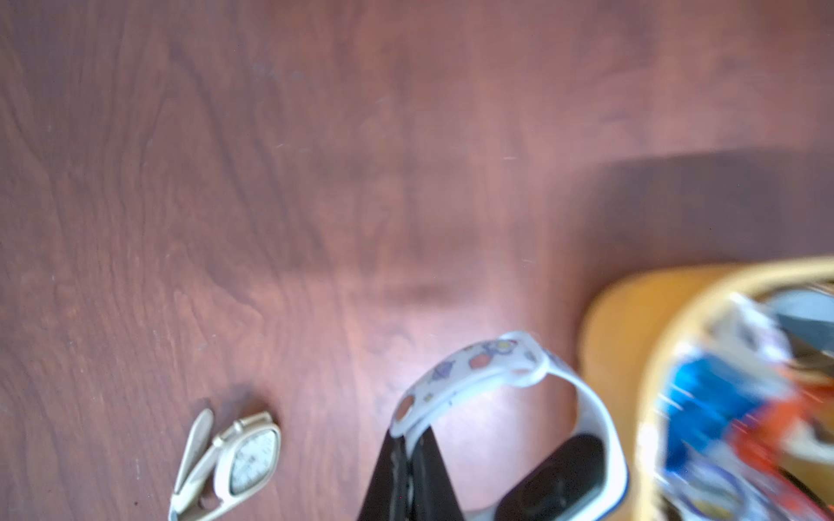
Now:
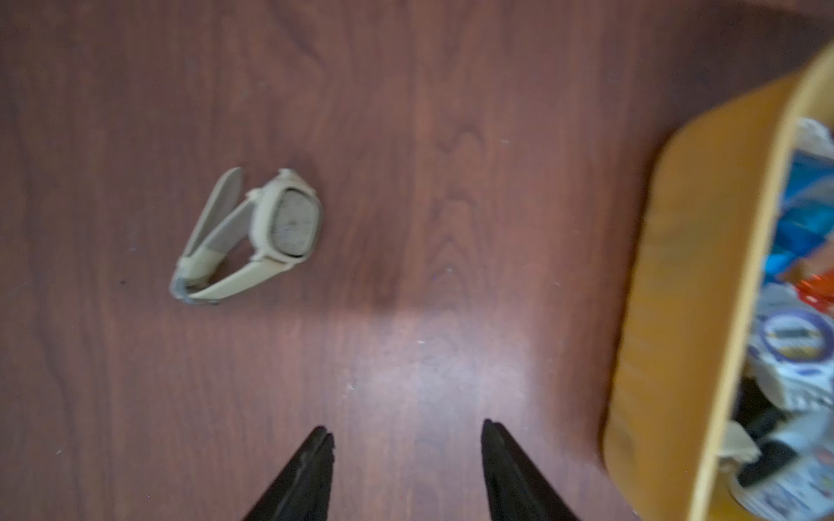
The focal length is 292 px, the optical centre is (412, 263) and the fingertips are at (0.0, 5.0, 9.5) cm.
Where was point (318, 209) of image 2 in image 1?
[275, 432]
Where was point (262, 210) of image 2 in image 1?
[222, 465]
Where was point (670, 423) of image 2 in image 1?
out of view
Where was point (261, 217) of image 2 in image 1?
[223, 472]
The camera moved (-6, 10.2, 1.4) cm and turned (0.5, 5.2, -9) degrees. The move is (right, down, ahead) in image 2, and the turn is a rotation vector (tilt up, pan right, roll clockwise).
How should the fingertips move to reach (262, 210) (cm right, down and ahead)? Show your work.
In image 1: (222, 465)
Lens distortion: small
Corrected for the turn = (222, 465) rotated by (-0.5, -5.2, 9) degrees = (148, 447)
Parallax in y = 447 − 210 = 237 px
Pixels from centre = 447 − 263 = 184 px
Depth = (focal length × move down − pixels from centre × move ahead) / parallax = (292 × 10.2 − 184 × 1.4) / 237 = (2978.4 − 257.6) / 237 = 2720.8 / 237 = 11.5 cm
Right of the camera = (x − centre x) × depth / focal length = (262 − 412) × 11.5 / 292 = -5.9 cm
Down from the camera = (y − centre y) × depth / focal length = (210 − 263) × 11.5 / 292 = -2.1 cm
Offset = (right, down, depth) − fingertips = (-5.9, -2.1, 11.5) − (0.0, 5.0, 9.5) = (-5.9, -7.1, 2.0) cm
If I closed now, would that point be between the fingertips? no
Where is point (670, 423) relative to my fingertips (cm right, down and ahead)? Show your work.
In image 1: out of view, so can't triangulate
Estimated depth ≈ 13.2 cm
Right of the camera ≈ 11.8 cm
Down from the camera ≈ 6.8 cm
Offset = (right, down, depth) − fingertips = (11.8, 6.8, 13.2) − (0.0, 5.0, 9.5) = (11.8, 1.8, 3.7) cm
If I closed now, would that point be between the fingertips? no
